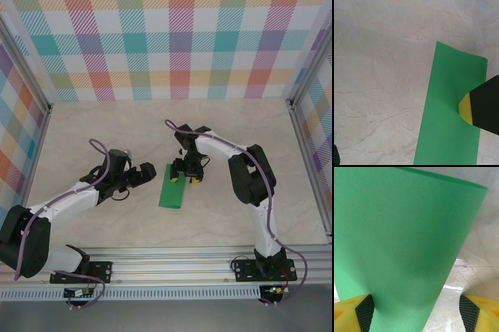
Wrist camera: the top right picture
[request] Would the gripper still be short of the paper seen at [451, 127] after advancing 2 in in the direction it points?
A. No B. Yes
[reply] B.
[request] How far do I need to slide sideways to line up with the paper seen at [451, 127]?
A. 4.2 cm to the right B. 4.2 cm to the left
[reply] A.
